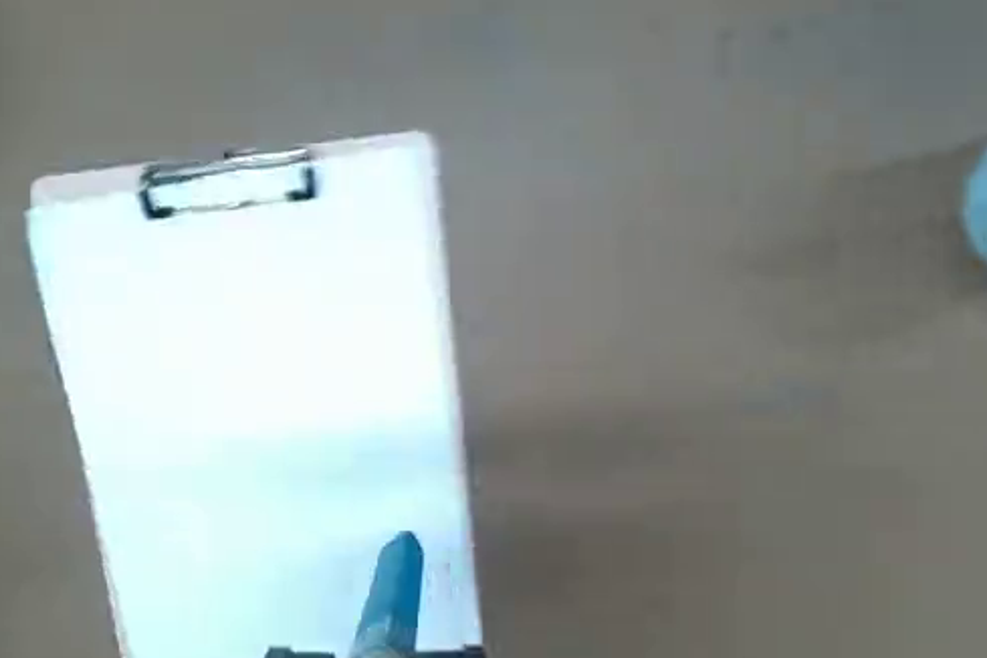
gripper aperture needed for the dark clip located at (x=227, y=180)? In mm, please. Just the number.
25
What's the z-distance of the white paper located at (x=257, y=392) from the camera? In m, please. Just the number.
0.440
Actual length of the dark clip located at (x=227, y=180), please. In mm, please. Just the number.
97
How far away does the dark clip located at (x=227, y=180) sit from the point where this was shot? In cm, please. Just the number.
41.4
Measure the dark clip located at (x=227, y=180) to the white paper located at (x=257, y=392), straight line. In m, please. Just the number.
0.115
